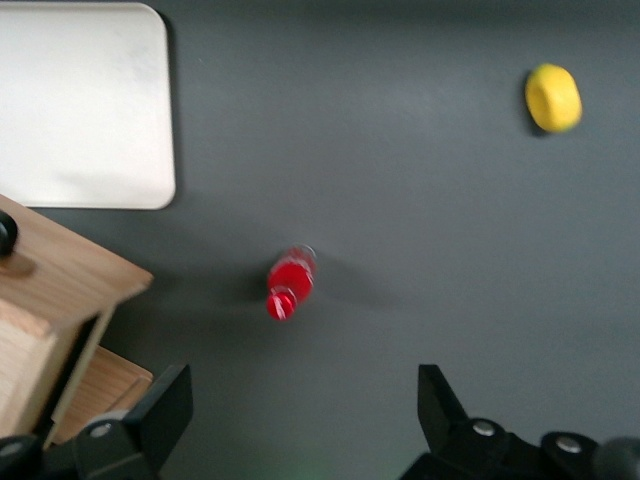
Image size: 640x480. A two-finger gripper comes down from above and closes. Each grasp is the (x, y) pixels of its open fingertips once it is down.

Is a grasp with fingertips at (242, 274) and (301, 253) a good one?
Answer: No

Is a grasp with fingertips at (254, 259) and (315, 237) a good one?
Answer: No

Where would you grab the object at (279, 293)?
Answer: [[263, 282], [309, 300]]

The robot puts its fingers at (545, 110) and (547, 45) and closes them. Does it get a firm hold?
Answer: No

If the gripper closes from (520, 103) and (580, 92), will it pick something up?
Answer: Yes

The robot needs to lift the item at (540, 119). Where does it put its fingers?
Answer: [[519, 112], [581, 89]]

